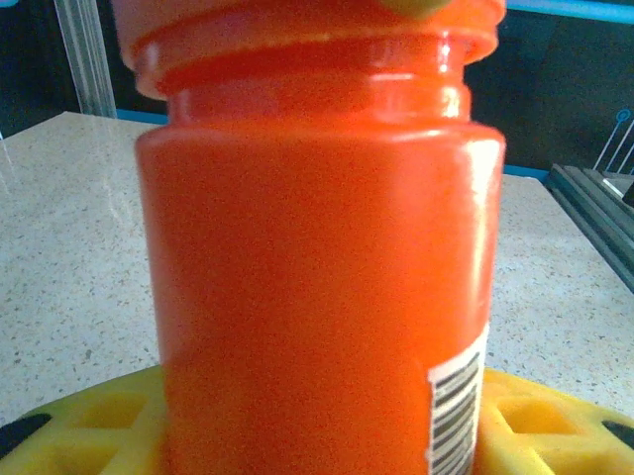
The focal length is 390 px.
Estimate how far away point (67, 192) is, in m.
0.392
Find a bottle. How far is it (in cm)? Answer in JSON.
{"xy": [317, 277], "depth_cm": 4.7}
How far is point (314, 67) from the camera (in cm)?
4.5
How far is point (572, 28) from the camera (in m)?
0.494
